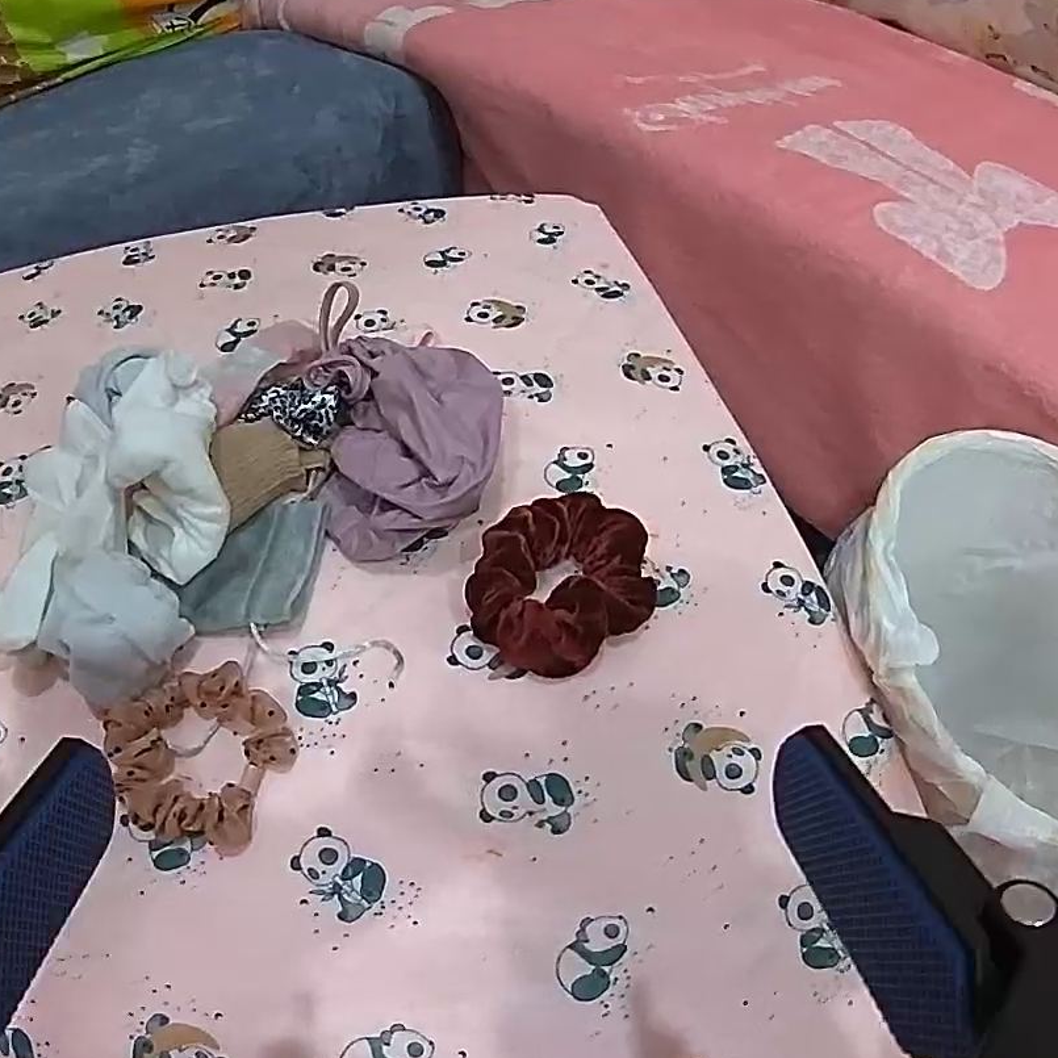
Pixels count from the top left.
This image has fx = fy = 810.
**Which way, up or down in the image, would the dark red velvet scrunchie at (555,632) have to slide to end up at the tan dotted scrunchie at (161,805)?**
down

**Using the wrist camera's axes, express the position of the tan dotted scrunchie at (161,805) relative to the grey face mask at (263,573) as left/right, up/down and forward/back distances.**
left 3.0cm, down 8.5cm, back 6.3cm

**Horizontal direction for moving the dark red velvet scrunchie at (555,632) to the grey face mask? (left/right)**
left

